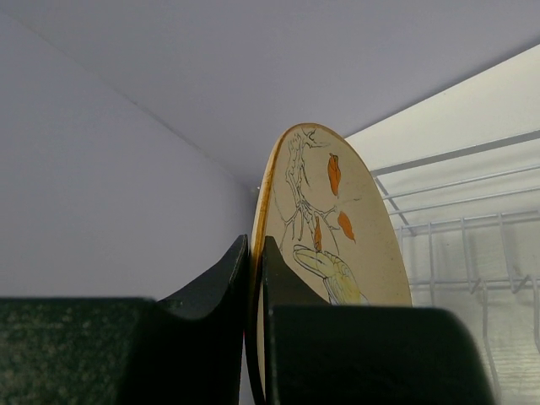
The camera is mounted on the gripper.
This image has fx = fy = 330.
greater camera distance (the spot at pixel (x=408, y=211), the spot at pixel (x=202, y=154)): The spot at pixel (x=202, y=154)
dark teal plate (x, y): Not in frame
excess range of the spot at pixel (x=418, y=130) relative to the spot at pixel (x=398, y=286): 6.9 inches
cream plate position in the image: (x=331, y=222)
